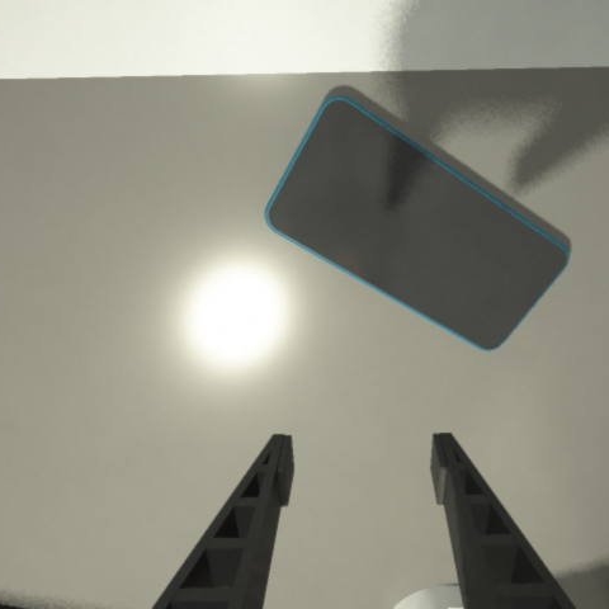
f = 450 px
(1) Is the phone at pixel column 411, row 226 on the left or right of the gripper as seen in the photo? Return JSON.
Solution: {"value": "right"}
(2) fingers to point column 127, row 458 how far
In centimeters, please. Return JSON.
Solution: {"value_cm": 21.2}
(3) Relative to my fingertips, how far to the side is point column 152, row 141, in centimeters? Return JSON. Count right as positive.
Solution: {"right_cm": -9.7}
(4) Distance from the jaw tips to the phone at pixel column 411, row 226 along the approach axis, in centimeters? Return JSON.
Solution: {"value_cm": 11.1}
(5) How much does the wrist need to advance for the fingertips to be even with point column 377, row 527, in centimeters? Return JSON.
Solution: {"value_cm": 11.7}
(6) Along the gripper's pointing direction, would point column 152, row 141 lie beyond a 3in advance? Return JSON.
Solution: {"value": true}
